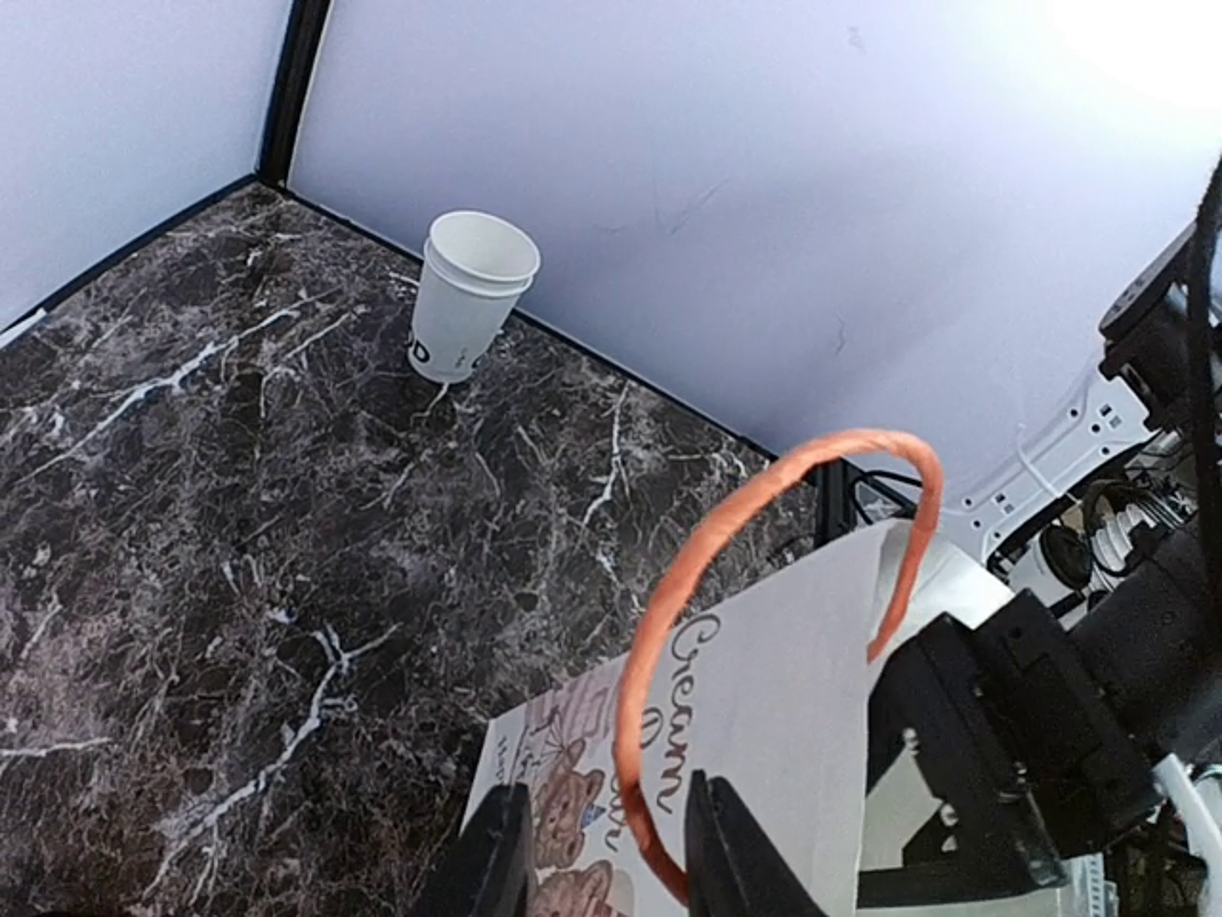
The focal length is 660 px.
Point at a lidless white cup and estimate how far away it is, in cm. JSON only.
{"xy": [482, 262], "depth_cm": 46.1}
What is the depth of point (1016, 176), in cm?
48.9
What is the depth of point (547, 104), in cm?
57.1
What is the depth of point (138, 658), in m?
0.303
